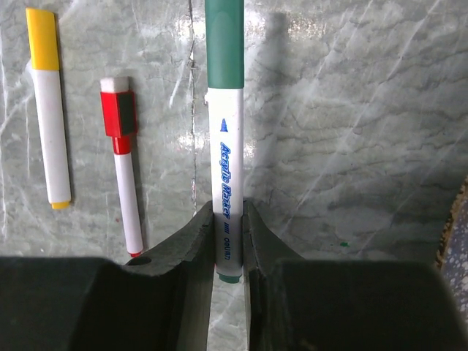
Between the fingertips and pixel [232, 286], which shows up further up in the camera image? The fingertips
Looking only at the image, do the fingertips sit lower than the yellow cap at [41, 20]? Yes
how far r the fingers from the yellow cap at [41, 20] Around 0.142 metres
